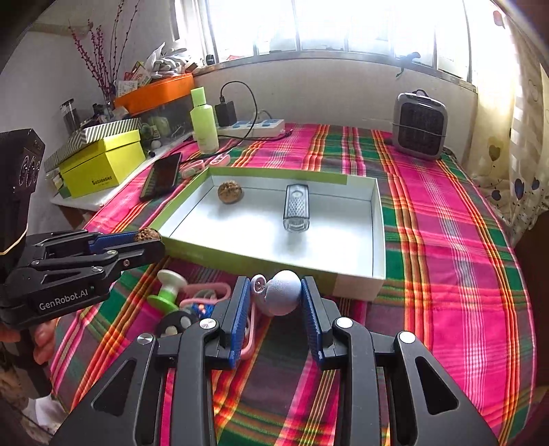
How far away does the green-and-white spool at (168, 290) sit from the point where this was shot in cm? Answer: 17 centimetres
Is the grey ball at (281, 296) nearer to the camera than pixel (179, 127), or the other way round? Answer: The grey ball at (281, 296)
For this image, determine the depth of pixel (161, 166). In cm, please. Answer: 40 centimetres
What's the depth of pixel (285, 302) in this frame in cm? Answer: 11 centimetres
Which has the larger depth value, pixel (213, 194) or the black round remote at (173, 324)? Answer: Pixel (213, 194)
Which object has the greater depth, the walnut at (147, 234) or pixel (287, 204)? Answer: Pixel (287, 204)
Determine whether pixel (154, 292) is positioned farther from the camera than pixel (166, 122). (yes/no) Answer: No
